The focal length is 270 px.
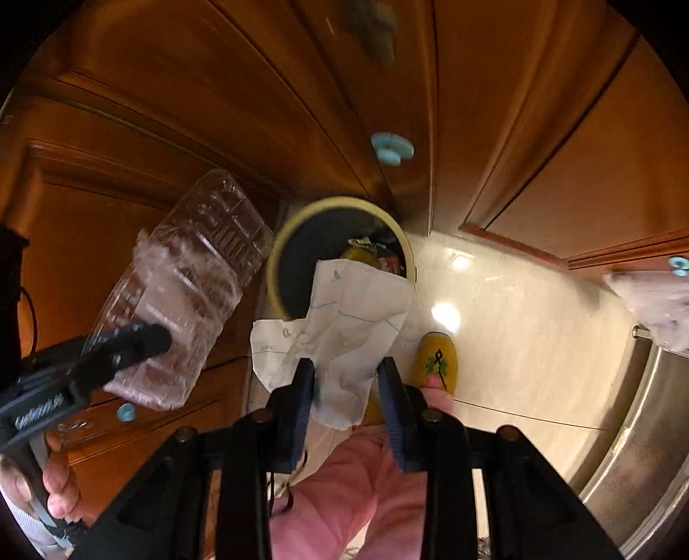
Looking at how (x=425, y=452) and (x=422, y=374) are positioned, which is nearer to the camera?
(x=425, y=452)

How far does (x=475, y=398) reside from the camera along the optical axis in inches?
21.72

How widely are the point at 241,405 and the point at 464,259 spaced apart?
71.0 centimetres

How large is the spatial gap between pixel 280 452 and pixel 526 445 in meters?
0.076

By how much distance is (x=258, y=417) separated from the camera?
7.6 cm

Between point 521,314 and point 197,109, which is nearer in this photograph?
point 197,109

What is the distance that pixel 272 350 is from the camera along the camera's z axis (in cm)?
13.4

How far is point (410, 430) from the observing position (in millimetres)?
73

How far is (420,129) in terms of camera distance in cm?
15.4

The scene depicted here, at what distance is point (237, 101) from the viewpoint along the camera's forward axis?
16.8 cm

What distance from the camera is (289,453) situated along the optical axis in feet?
0.216

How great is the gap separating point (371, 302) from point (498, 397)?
612mm

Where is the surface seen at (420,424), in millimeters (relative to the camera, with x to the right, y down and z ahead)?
(25, 42, 77)

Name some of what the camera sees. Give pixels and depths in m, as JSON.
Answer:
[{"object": "yellow slipper", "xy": [436, 359], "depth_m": 0.539}]

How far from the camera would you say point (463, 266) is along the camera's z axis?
55.0 cm

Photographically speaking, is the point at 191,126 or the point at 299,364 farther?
the point at 191,126

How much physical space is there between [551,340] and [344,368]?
0.638m

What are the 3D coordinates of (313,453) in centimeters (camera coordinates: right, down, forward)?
(-9.6, 47.3, 68.5)
